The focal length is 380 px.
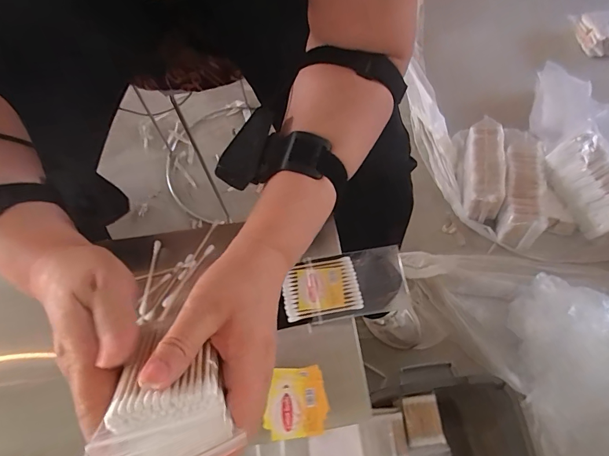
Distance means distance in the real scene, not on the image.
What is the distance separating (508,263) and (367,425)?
63.5cm

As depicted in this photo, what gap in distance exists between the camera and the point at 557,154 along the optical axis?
0.779 meters

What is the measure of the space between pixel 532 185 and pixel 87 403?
2.810ft

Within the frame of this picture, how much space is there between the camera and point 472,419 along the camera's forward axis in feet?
2.207

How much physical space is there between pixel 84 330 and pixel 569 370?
730mm

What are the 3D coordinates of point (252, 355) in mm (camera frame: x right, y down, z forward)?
(-32, 79, 240)

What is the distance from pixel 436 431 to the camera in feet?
1.971

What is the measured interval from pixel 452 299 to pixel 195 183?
2.132 ft

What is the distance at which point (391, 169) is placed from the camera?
425 mm

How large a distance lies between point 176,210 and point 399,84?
702 mm

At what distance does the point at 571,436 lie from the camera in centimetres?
65.9

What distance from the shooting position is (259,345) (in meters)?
0.246

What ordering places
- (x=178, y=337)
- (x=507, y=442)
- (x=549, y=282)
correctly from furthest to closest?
(x=549, y=282)
(x=507, y=442)
(x=178, y=337)

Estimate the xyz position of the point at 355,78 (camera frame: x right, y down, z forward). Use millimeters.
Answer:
(43, -125, 315)

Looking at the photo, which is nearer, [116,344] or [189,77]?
[116,344]

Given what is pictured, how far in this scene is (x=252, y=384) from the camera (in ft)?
0.764

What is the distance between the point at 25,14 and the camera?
43.6cm

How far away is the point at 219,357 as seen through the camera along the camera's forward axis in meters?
0.242

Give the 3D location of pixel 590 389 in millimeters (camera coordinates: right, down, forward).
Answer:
(488, 276, 611)

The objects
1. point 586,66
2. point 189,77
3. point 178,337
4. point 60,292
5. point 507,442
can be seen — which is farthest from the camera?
point 586,66

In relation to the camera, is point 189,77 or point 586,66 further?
point 586,66

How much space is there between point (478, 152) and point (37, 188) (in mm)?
816

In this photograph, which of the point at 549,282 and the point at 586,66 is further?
the point at 586,66
